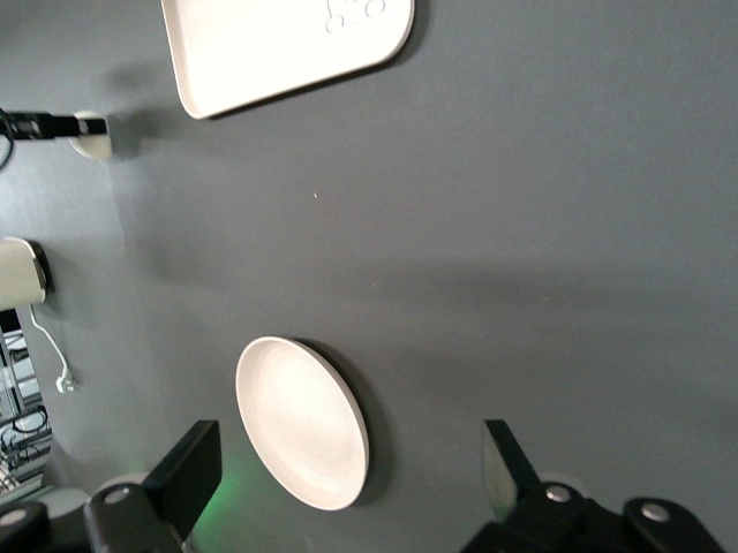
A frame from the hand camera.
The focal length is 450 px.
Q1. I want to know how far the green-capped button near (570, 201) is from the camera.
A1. Not in frame

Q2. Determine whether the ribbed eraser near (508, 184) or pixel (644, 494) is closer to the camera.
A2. No ribbed eraser in view

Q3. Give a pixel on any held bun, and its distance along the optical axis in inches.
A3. Held bun not visible

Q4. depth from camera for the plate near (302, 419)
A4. 19.7 inches

